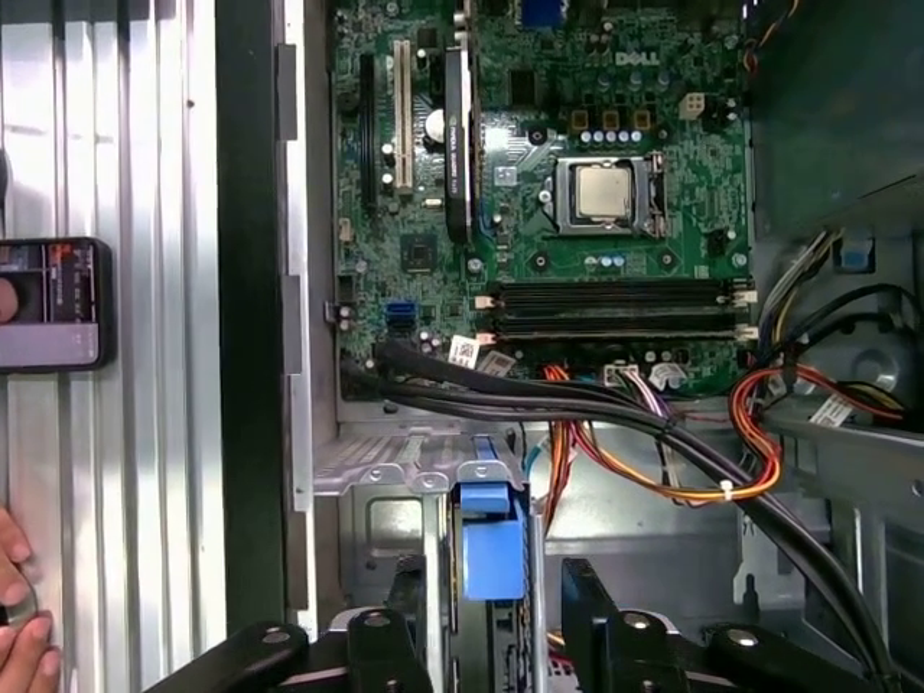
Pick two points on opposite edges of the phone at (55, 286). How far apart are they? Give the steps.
Real span ≈ 7.9 cm
Edge pixels: (54, 239), (58, 372)
Span in the image = √((58 - 54)² + (372 - 239)²) = 133 px
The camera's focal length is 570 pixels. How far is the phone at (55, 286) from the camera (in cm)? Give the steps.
Depth = focal length · real span / span in the image = 570 · 7.9 / 133 = 33.9 cm
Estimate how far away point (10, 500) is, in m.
0.347
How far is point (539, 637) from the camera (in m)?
0.202
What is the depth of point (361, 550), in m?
0.344
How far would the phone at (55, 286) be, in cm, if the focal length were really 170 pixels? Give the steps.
Depth = focal length · real span / span in the image = 170 · 7.9 / 133 = 10.1 cm
